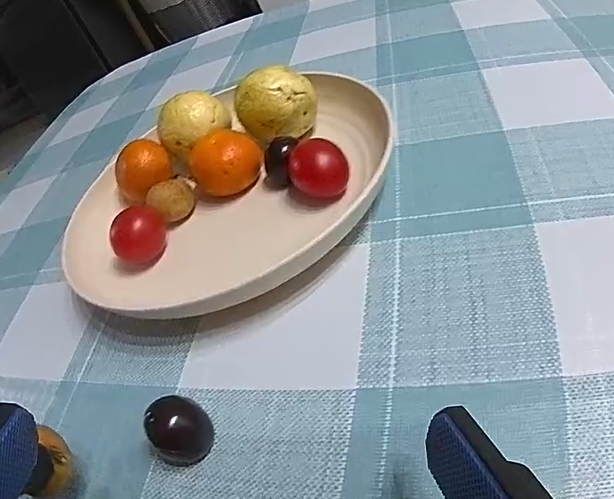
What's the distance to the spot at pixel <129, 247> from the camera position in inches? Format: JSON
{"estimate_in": 9.4}
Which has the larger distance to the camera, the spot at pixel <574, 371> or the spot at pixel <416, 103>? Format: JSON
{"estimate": "spot at pixel <416, 103>"}
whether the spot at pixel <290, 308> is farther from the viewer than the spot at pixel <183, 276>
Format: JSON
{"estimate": false}
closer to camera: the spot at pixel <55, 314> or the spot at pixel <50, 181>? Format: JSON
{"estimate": "spot at pixel <55, 314>"}
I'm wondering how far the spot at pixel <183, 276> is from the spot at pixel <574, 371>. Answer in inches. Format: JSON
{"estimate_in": 7.2}
